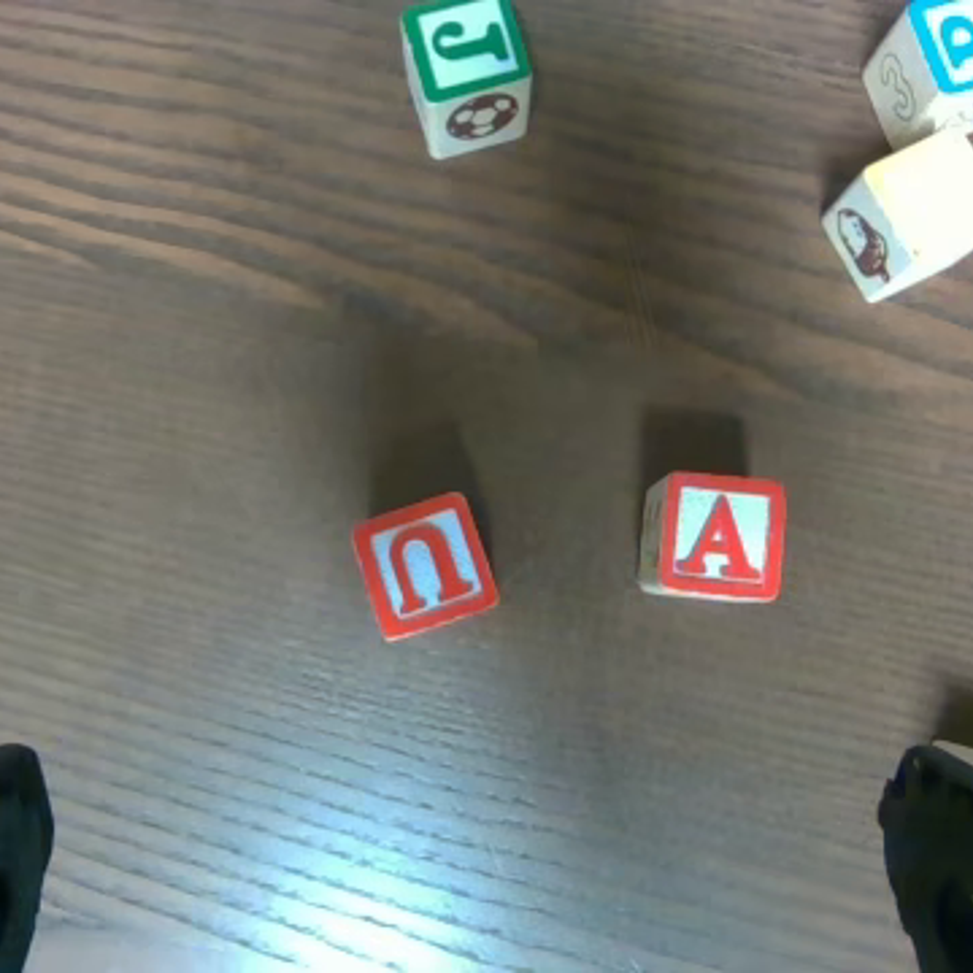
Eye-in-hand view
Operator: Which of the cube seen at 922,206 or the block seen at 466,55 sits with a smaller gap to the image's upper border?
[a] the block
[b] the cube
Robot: [a] the block
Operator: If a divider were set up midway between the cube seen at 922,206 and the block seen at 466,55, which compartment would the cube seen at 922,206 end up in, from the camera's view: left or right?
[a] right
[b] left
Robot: [a] right
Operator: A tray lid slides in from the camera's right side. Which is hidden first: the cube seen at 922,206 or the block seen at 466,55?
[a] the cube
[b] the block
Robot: [a] the cube
